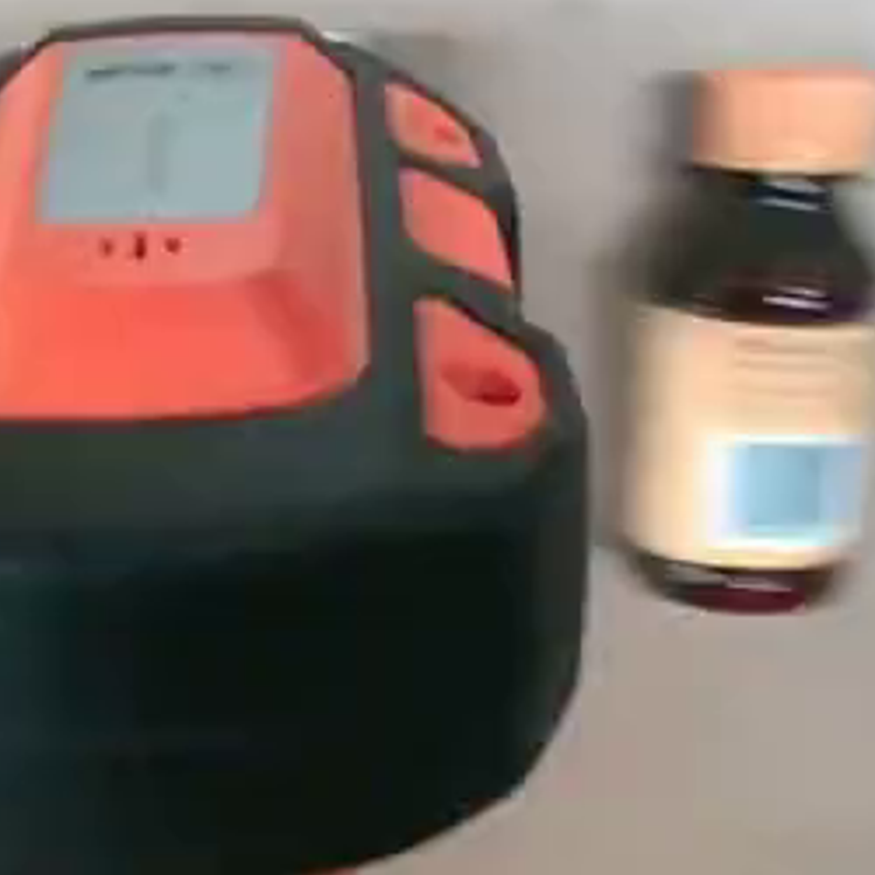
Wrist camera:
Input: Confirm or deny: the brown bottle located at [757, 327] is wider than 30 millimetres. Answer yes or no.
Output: Yes.
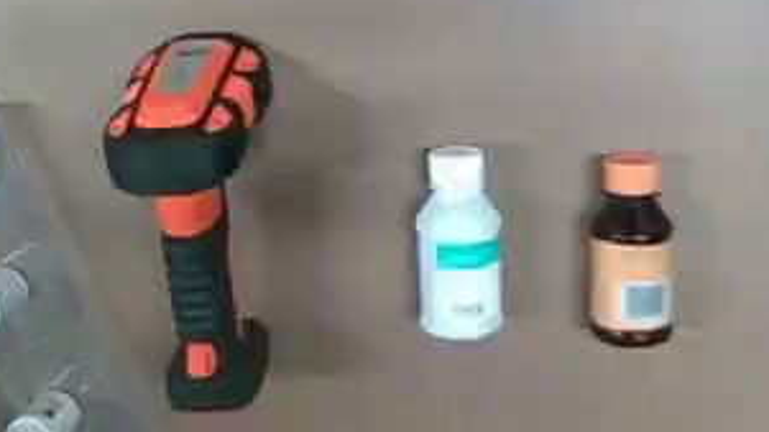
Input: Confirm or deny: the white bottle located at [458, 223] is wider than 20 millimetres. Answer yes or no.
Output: Yes.
